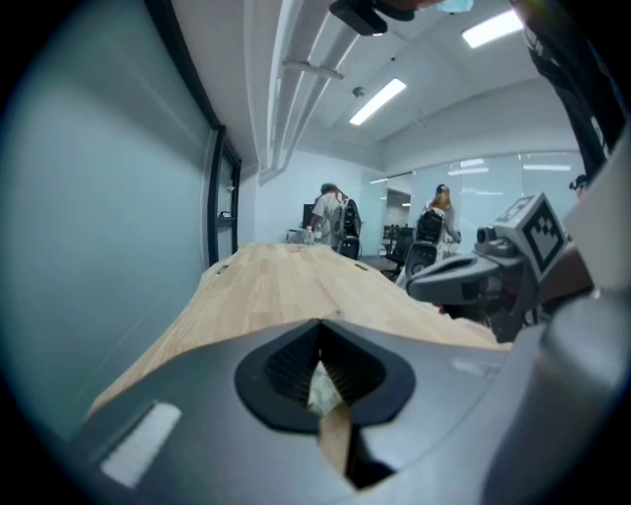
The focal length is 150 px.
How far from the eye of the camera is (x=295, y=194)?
10.246ft

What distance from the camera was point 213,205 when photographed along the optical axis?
108.0 cm

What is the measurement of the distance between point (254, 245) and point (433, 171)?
3.571m

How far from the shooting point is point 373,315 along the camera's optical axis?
0.361m

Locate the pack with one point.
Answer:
[321,391]

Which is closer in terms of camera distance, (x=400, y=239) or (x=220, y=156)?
(x=220, y=156)

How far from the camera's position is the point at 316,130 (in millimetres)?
2987

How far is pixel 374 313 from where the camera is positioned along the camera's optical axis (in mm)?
371

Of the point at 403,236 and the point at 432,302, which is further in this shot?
the point at 403,236

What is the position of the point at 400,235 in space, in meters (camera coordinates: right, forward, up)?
(1.747, 2.891, 0.267)

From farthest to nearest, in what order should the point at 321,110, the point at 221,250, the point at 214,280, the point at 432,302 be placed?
the point at 321,110 → the point at 221,250 → the point at 214,280 → the point at 432,302

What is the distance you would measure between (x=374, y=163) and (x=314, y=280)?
4.219 meters

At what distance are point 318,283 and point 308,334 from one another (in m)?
0.458

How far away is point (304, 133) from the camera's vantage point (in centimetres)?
291.1

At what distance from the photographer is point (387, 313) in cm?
37.1

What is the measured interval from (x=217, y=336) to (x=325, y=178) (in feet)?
11.673

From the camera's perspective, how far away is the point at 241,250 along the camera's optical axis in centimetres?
94.1

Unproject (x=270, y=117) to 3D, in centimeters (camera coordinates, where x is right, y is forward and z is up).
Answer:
(-53.6, 132.6, 148.0)
